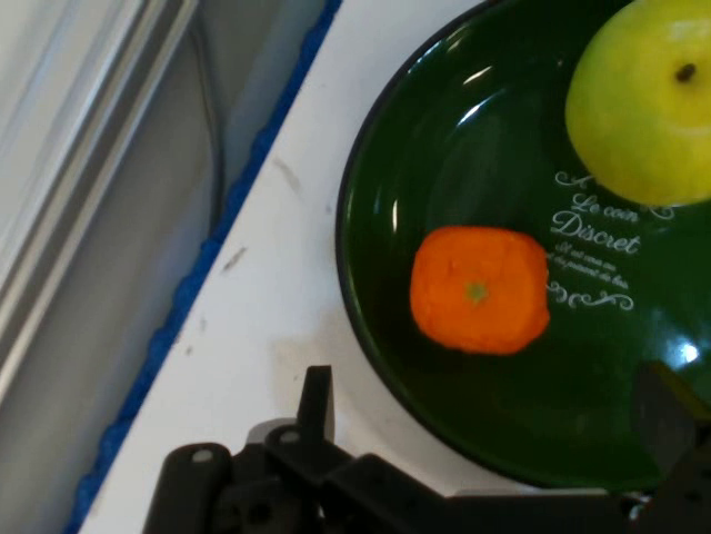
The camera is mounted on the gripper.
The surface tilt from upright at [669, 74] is 79 degrees.
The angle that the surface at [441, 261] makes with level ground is 10 degrees.
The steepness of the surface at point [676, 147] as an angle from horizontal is 31 degrees.
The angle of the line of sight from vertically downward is 17 degrees.
